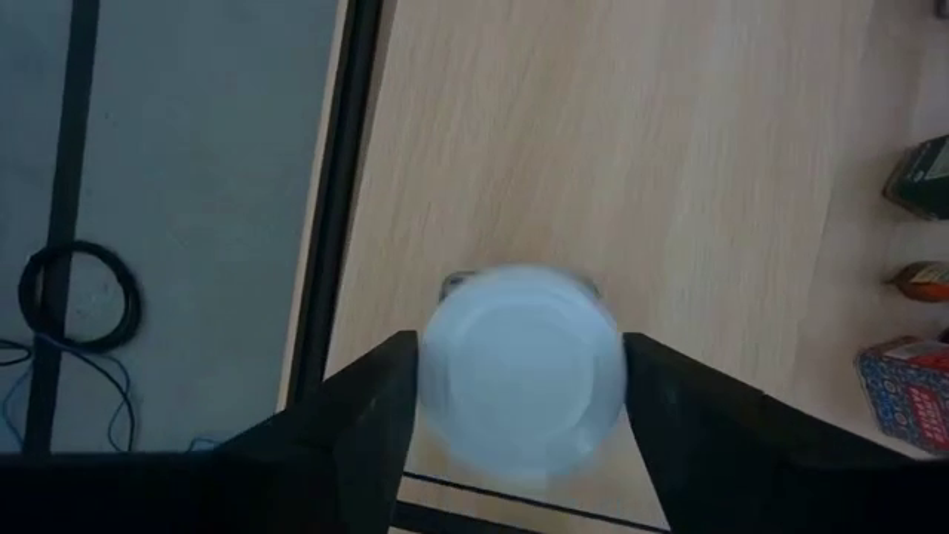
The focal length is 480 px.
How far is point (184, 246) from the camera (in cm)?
116.0
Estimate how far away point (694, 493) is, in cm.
7.7
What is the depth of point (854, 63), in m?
0.196
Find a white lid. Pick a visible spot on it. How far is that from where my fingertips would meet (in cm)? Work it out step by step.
Where the fingertips would meet: pixel (522, 355), depth ≈ 11.0 cm
White lid: pixel (522, 364), depth ≈ 9.9 cm
Forward = object depth − fingertip depth = 9.9 − 11.0 = -1.1 cm
Right of the fingertips ≈ -0.1 cm
Down from the fingertips ≈ 0.0 cm
Straight-line distance = √(forward² + right² + down²) = √((-1.1)² + (-0.1)² + 0.0²) = 1.1 cm
